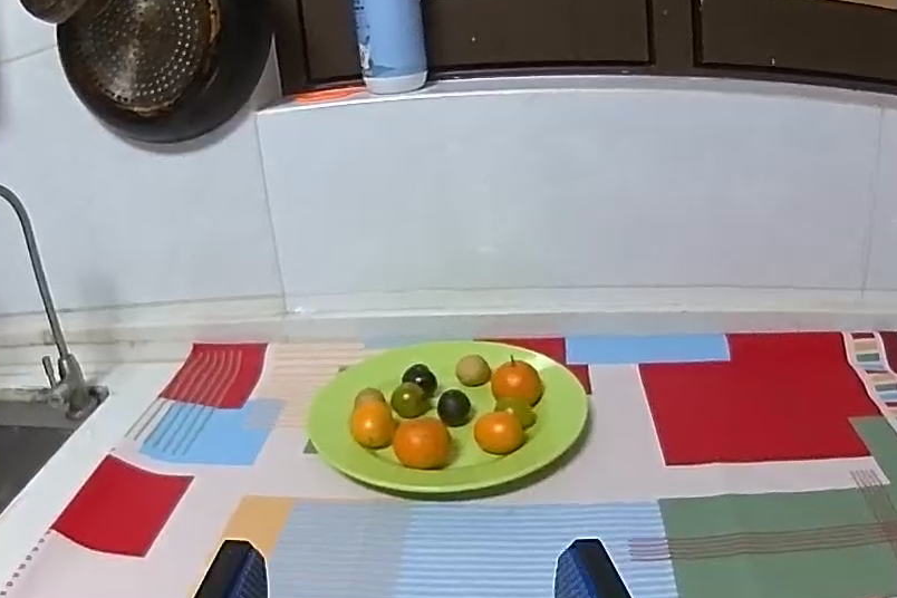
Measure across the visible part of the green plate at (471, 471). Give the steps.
Real size ≈ 21.7 cm
Edge pixels: (308, 418), (586, 418)
Size in the image = 586 - 308 = 278 px
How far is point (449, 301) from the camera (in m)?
0.65
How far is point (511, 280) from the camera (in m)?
0.63
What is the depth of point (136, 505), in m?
0.48
